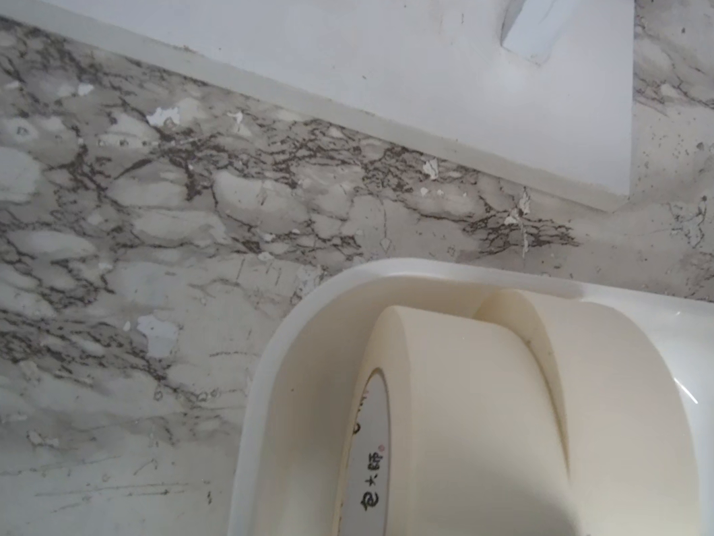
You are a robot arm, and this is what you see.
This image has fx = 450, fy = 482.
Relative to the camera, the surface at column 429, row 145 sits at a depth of 23 centimeters.
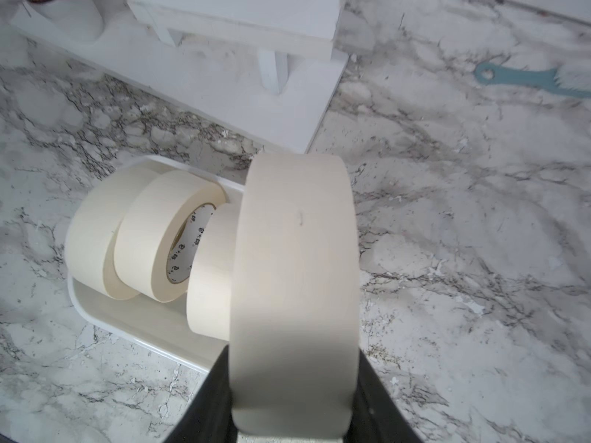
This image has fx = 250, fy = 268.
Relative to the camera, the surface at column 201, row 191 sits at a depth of 21 centimeters.
